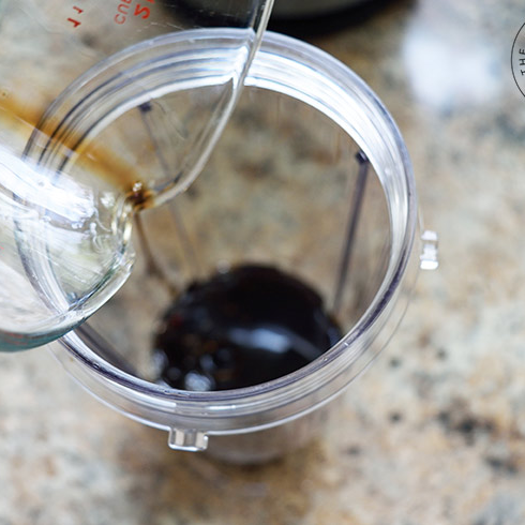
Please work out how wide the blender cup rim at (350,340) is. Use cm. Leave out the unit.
9.8

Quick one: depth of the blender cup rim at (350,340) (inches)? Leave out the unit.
13.2

